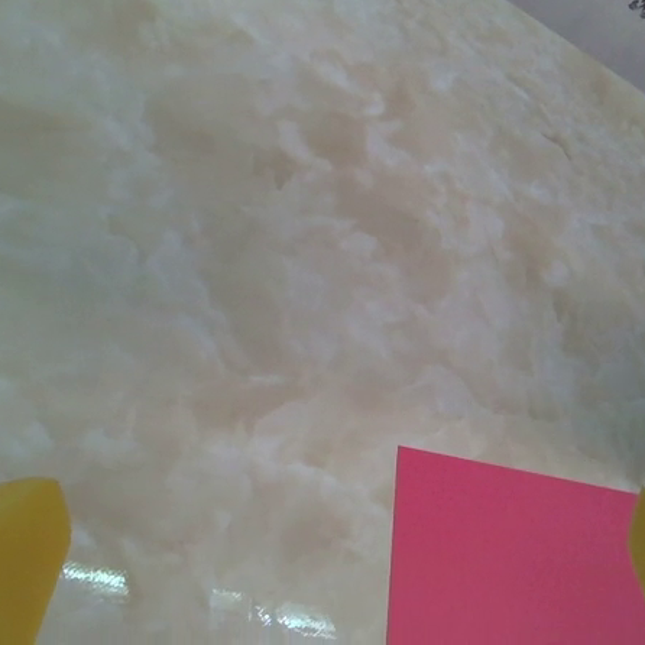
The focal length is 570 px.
sideways alignment to the pink paper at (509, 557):
Right by 7 centimeters.
gripper-frame up/down to the pink paper:
Down by 15 centimeters.
